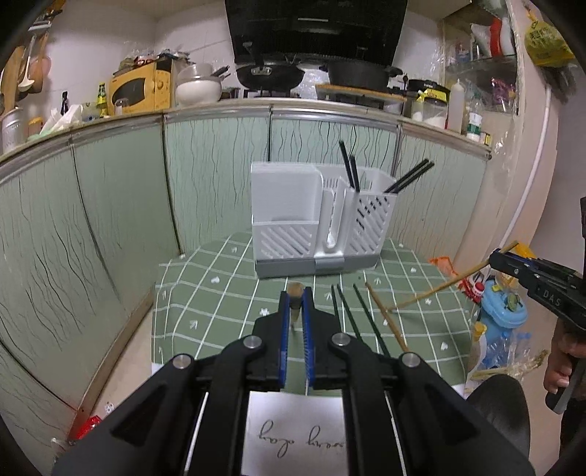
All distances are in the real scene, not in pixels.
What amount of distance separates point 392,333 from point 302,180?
10.66 inches

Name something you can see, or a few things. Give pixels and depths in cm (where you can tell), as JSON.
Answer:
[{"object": "green checked tablecloth", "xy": [219, 304], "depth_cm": 33.1}, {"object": "white utensil holder", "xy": [318, 223], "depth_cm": 35.1}, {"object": "wooden chopstick", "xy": [295, 294]}, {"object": "white paper", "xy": [293, 435], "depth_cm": 17.5}]

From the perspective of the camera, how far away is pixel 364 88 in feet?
2.480

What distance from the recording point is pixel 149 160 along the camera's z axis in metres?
0.696

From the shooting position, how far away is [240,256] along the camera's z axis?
0.443 metres

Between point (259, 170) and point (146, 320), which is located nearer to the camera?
point (259, 170)

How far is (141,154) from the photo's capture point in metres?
0.641

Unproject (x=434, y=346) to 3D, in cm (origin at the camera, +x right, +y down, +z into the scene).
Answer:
(22.0, 16.1, 27.4)

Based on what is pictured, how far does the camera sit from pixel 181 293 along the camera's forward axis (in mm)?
335

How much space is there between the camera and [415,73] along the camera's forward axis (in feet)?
2.971

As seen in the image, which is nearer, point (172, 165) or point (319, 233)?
point (319, 233)

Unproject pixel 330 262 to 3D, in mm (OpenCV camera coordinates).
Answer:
(64, 33, 387)

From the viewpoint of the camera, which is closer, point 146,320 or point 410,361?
point 410,361

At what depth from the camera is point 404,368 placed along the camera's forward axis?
0.197ft

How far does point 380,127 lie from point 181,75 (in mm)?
783

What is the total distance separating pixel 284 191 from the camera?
336mm

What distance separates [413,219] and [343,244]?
1.882 ft

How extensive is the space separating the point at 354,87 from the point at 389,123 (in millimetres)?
287
